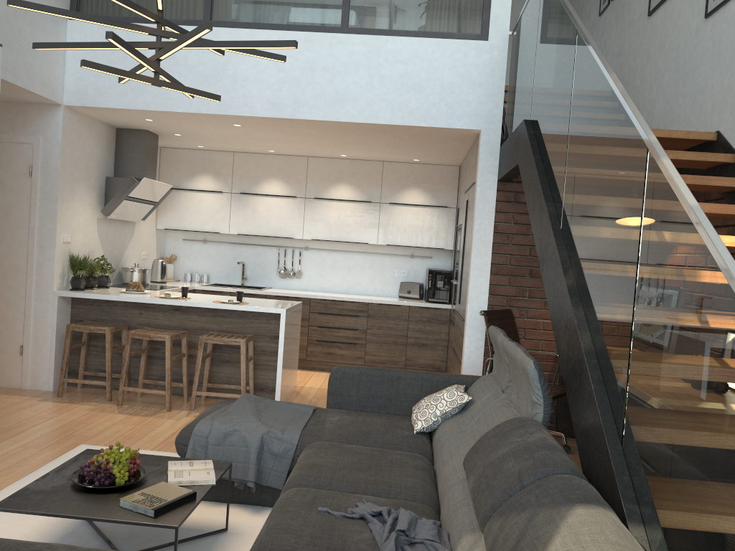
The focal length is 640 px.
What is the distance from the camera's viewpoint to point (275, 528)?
2157mm

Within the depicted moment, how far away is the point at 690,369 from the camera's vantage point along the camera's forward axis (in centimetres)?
155

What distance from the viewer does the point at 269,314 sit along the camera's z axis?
5.46 m

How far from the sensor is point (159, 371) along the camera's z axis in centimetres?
554

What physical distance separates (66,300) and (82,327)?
17.9 inches

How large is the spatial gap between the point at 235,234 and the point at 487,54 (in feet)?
11.8

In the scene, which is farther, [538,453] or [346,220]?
[346,220]

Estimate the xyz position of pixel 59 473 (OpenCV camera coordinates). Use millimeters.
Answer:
(-1299, 835, 2688)

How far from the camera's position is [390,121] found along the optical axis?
5115mm

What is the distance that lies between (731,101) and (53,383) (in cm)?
545

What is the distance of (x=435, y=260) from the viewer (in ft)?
24.7

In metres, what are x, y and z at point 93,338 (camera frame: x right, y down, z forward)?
(-2.39, 0.56, 5.56)

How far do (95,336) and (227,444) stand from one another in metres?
2.87

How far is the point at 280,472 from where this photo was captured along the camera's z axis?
3236 millimetres

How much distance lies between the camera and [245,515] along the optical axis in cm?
317

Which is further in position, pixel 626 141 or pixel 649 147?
pixel 626 141

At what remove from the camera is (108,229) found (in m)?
6.24

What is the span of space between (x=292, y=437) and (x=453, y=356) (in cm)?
316

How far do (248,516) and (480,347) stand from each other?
2543mm

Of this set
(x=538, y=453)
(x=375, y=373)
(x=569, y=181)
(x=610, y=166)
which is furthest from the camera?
(x=375, y=373)

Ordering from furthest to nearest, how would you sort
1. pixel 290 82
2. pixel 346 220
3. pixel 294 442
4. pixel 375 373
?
pixel 346 220 > pixel 290 82 > pixel 375 373 > pixel 294 442

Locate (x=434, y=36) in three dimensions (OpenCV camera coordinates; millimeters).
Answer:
(537, -1914, 5091)
